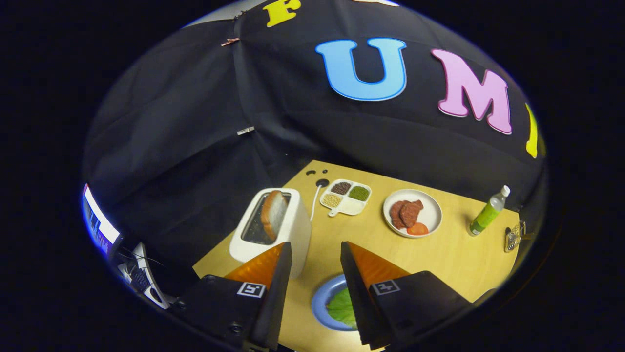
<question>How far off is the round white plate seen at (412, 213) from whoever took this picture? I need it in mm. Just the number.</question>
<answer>415</answer>
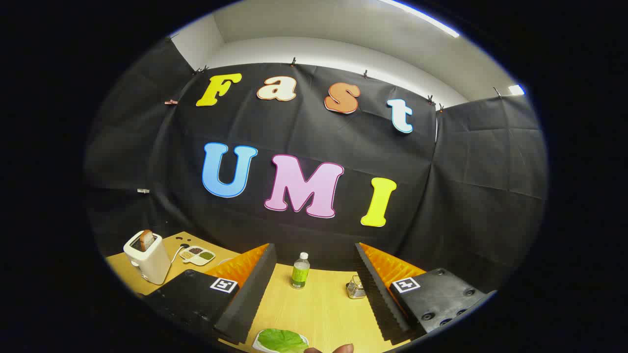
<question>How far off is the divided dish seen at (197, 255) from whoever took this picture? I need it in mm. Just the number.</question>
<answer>528</answer>
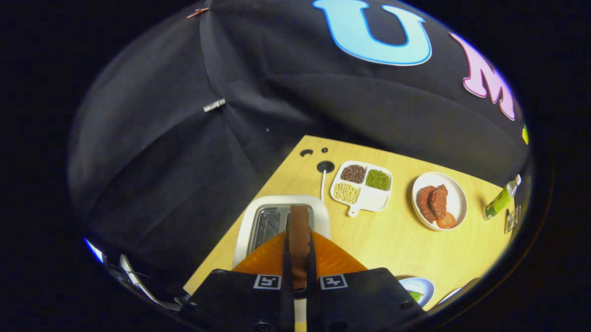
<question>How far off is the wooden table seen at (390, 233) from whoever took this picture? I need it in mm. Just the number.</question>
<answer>290</answer>
